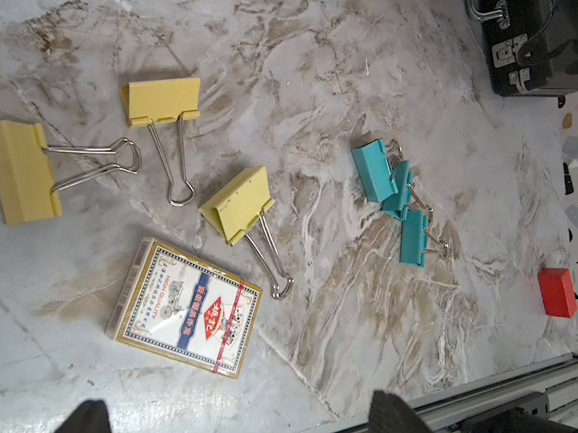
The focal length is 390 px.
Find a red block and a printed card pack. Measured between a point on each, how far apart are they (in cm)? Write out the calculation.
Red block: pixel (558, 291), depth: about 54.1 cm
Printed card pack: pixel (186, 310), depth: about 24.1 cm
Difference across the image: about 48.0 cm
Depth difference = 54.1 - 24.1 = 30.0 cm
Straight-line distance = sqrt(difference across the image^2 + depth difference^2) = sqrt(48.0^2 + 30.0^2) = 56.6 cm
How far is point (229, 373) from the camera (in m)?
0.253
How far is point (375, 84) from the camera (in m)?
0.390
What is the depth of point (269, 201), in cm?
29.1
